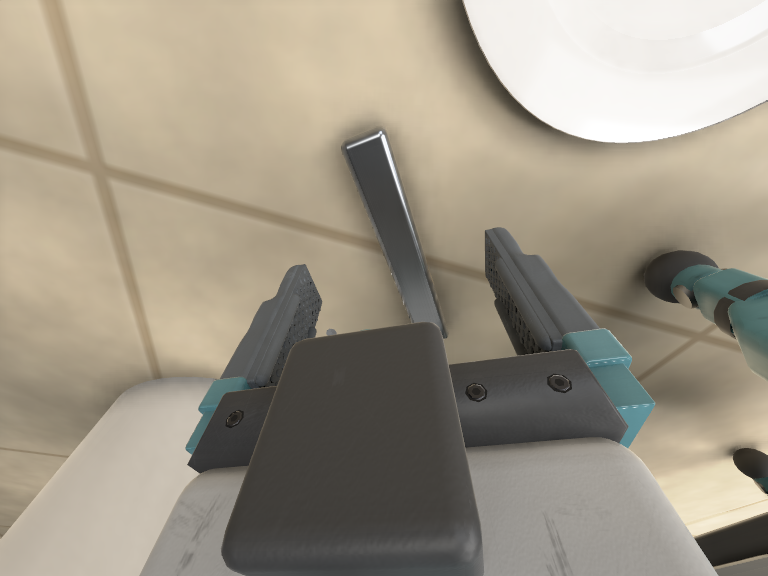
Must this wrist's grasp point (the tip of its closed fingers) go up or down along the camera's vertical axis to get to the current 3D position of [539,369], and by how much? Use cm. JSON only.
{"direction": "down", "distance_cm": 2.9}

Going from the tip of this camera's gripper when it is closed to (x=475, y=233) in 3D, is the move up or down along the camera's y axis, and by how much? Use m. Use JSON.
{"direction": "up", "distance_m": 0.038}

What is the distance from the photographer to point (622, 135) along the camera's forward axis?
19.5cm

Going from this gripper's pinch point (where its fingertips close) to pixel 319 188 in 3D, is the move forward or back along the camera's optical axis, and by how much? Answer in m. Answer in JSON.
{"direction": "forward", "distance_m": 0.076}

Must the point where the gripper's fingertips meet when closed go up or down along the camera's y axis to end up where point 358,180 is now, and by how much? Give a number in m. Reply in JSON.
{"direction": "up", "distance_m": 0.069}

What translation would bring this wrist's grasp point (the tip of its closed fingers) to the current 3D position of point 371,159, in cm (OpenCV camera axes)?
(-1.6, -8.1, 4.5)

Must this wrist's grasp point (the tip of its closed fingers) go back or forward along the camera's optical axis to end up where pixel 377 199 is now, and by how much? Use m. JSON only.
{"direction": "forward", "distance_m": 0.063}

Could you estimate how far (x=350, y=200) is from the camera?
0.786 ft

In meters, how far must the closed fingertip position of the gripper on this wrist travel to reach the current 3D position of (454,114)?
0.127

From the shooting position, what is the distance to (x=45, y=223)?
25.6 centimetres

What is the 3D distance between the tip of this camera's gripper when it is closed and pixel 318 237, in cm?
12.8

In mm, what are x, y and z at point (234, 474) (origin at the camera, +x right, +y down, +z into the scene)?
(-33, 41, 62)

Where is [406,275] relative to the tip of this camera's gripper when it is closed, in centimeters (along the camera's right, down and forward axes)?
(1.4, -0.1, 10.5)

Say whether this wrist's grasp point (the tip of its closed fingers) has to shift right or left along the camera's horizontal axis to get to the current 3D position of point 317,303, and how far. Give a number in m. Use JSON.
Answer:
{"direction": "left", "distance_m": 0.044}

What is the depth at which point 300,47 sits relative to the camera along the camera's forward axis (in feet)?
0.593

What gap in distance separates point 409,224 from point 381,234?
2.5 cm

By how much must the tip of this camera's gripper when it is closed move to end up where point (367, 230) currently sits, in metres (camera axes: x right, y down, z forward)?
(-0.021, -0.041, 0.098)

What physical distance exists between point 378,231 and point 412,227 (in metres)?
0.028

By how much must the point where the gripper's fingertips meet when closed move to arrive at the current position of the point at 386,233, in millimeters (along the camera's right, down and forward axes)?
(-5, -35, 80)

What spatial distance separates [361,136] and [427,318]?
7.02 inches
